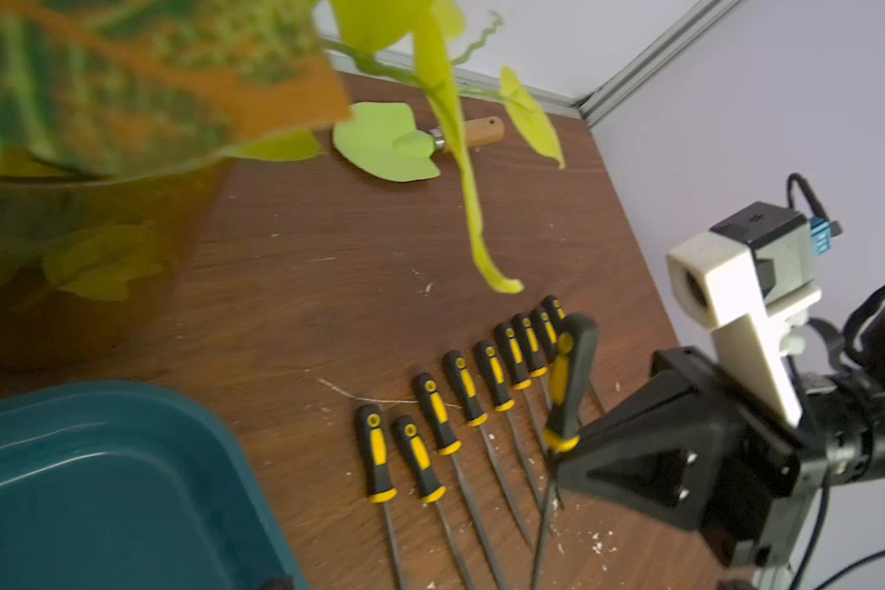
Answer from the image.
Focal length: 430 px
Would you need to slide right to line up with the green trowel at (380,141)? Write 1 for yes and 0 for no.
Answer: 0
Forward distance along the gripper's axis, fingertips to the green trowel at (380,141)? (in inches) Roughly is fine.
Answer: 14
